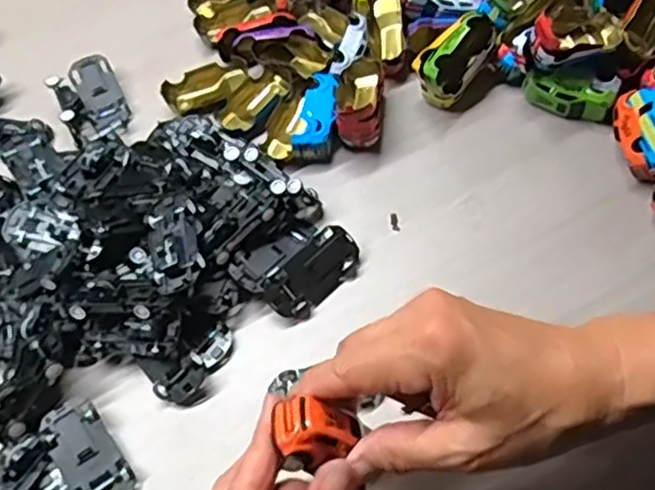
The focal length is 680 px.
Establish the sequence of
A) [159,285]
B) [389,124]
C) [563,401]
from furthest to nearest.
1. [389,124]
2. [159,285]
3. [563,401]

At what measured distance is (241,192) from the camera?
0.440 m

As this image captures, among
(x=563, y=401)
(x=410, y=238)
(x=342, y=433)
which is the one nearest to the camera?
(x=563, y=401)

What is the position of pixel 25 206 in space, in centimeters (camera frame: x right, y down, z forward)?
(-19.2, -2.5, 44.7)

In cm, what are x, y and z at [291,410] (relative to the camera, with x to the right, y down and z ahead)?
(-1.6, 7.4, 30.8)

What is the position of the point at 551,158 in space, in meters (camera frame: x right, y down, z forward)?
(0.152, -0.059, 0.450)

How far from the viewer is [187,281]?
15.57 inches

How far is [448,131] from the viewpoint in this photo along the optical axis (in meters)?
0.477

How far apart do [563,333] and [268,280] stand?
183 millimetres

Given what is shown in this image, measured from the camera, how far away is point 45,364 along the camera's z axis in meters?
0.386

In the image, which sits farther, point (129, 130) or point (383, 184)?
point (129, 130)

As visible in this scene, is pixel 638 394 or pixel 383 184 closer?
pixel 638 394

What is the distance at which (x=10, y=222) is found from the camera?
44.3 centimetres

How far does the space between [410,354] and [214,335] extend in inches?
6.71

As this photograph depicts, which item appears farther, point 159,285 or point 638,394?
point 159,285

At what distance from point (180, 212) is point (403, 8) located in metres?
0.234

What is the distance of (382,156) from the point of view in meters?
0.479

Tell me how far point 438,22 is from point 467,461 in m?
0.338

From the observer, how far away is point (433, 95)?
47.5 cm

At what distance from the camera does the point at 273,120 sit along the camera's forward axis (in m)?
0.489

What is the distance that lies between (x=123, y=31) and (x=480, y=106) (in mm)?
306

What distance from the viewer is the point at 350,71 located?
0.491 meters

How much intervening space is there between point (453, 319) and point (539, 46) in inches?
9.28
